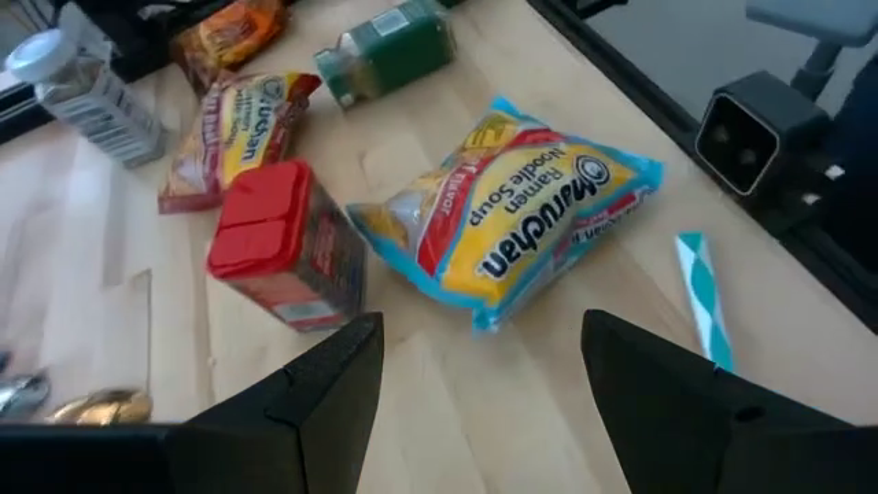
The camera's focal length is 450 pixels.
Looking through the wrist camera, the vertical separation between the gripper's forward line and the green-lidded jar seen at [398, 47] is 0.086 m up.
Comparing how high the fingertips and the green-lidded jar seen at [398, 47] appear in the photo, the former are lower.
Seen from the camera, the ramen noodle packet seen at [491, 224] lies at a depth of 0.207 m.
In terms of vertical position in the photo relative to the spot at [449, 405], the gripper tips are further up.
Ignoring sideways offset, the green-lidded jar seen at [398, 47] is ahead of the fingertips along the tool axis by 0.274 m.
